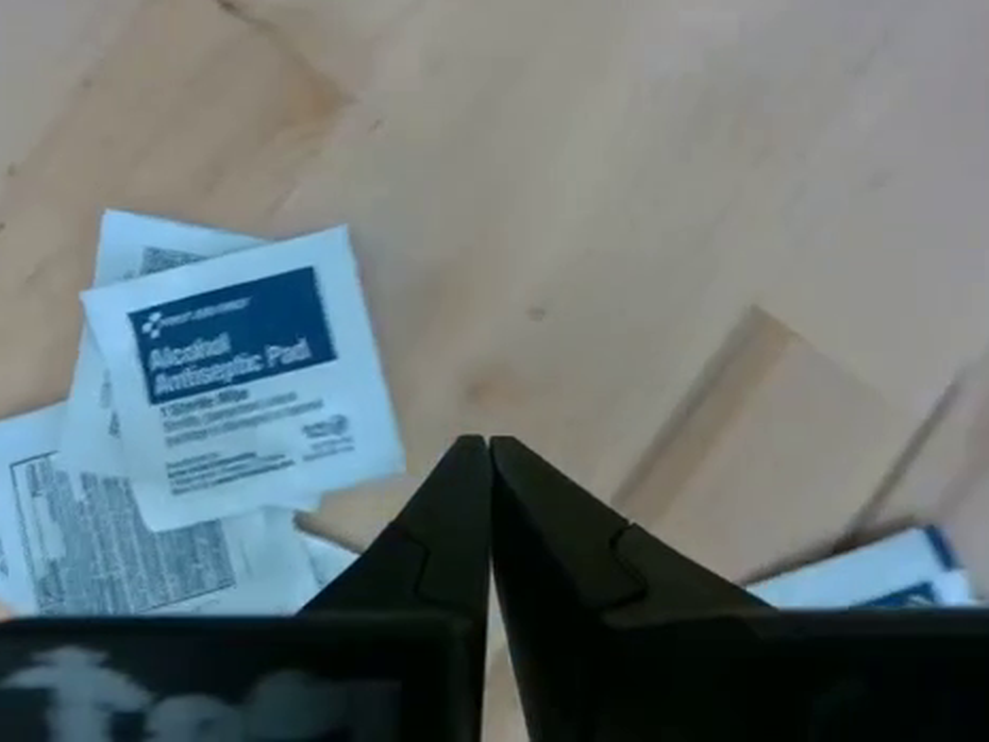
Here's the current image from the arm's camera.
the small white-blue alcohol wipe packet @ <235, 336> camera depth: 13 cm
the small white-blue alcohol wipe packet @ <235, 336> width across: 5 cm
